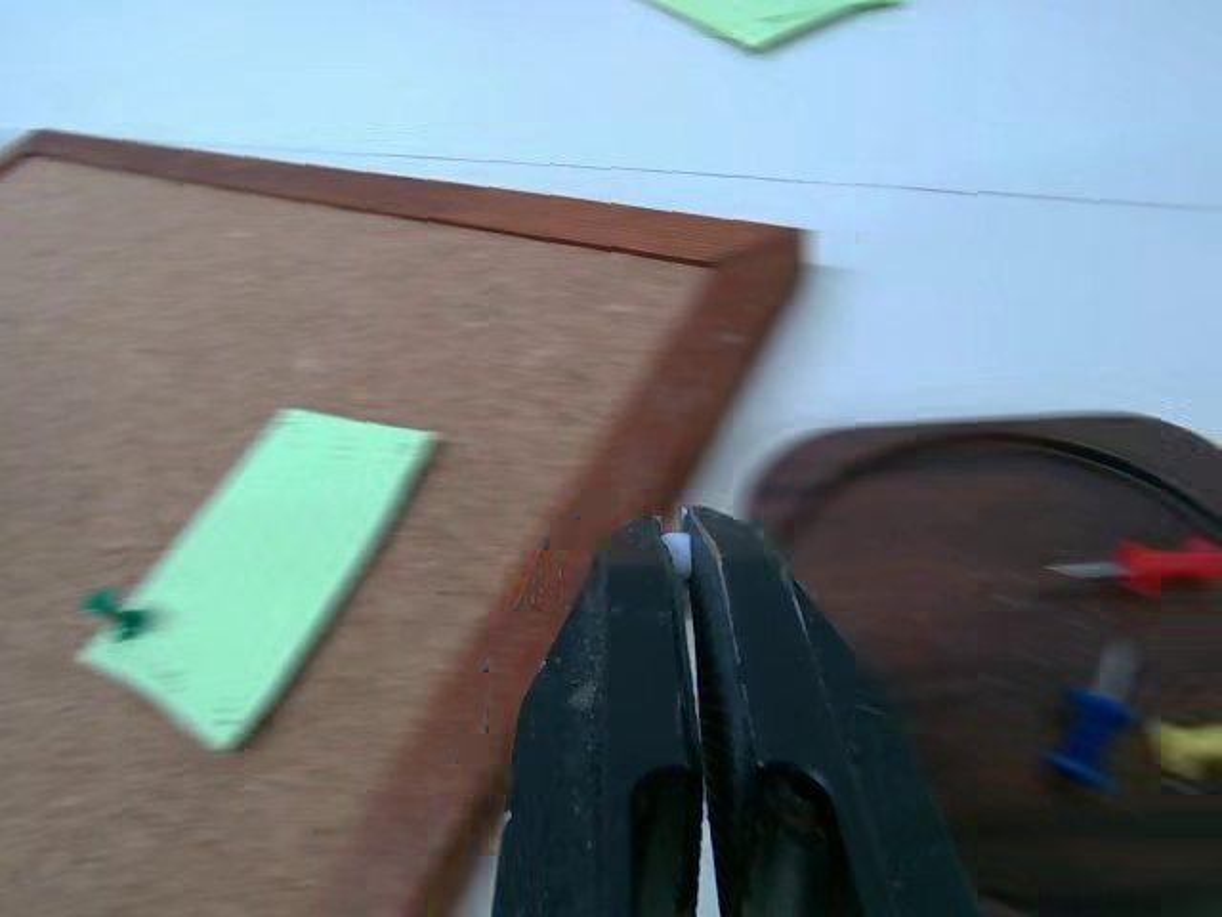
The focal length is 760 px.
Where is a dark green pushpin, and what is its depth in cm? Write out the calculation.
Location: (128, 621)
Endpoints: (86, 598), (140, 630)
Apparent span = √((140 - 86)² + (630 - 598)²) = 63 px
True span ≈ 1.3 cm
Distance from the camera = focal length · true span / apparent span = 760 · 1.3 / 63 = 15.7 cm
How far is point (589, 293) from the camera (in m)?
0.20
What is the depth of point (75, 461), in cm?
20.5
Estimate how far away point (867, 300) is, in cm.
19.7
